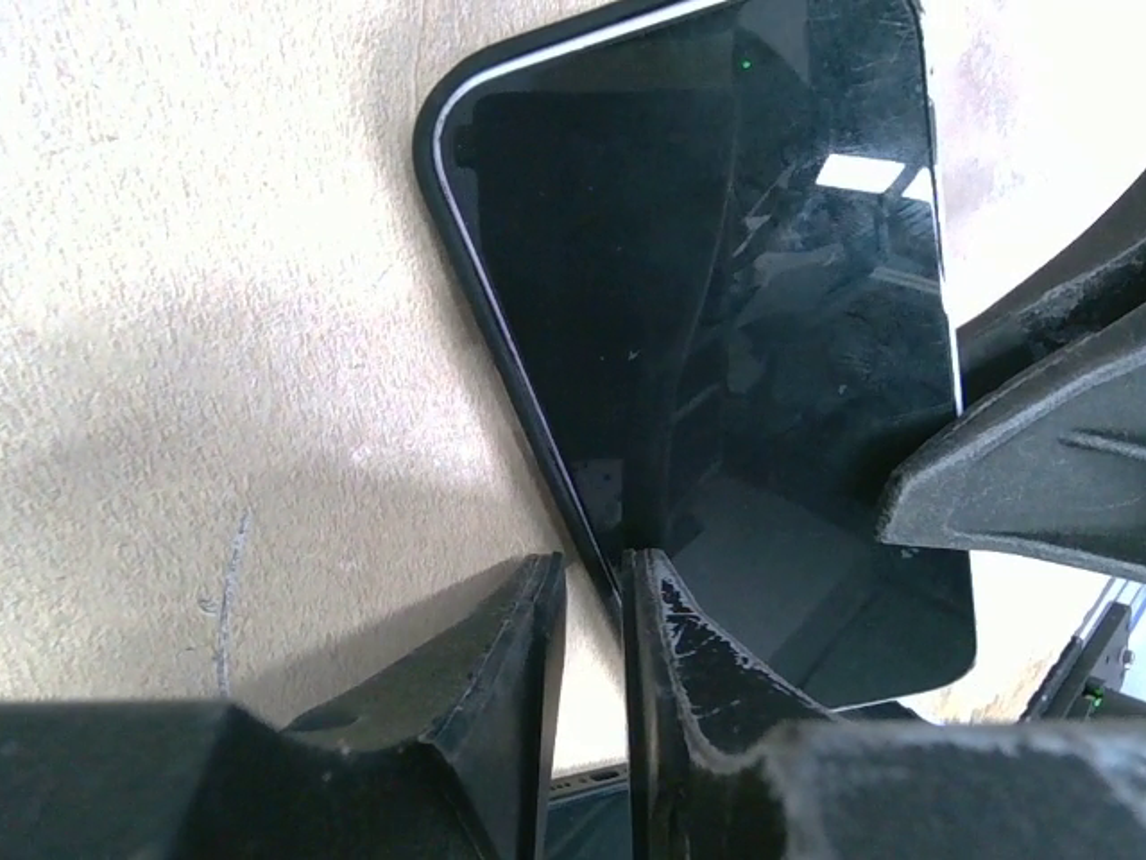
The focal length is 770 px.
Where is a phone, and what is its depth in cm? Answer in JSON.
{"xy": [677, 147], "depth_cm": 12.5}
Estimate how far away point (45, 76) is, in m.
0.09
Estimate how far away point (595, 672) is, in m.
0.17
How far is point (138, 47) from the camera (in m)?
0.09
